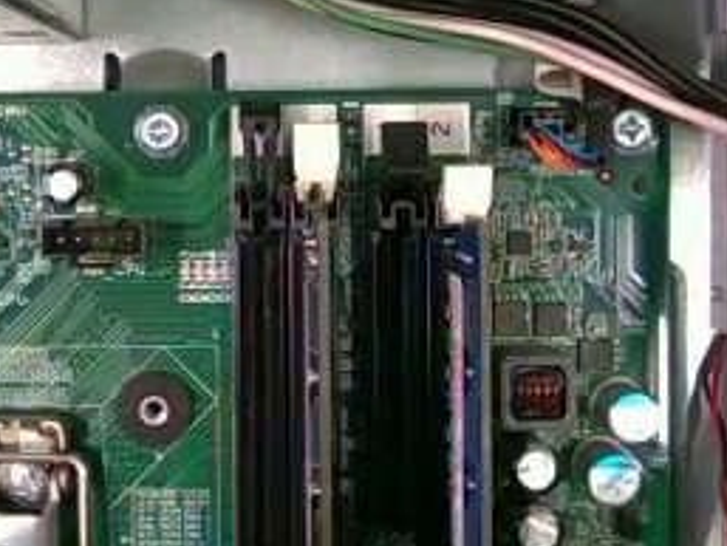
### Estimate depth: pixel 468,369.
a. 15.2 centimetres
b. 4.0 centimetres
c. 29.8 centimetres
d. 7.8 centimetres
a

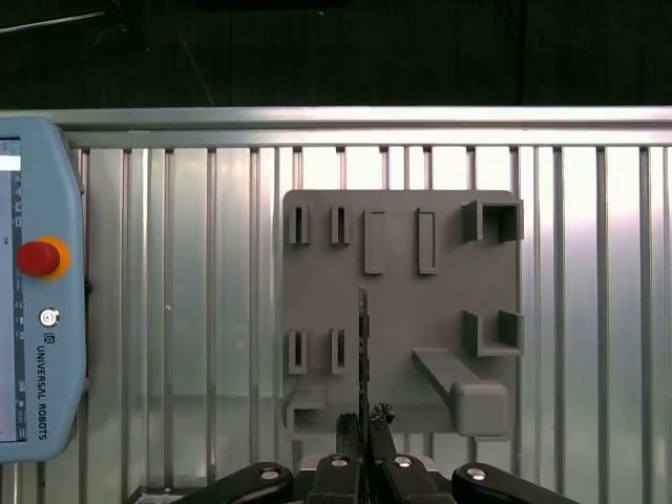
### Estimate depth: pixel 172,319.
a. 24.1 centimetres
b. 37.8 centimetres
b

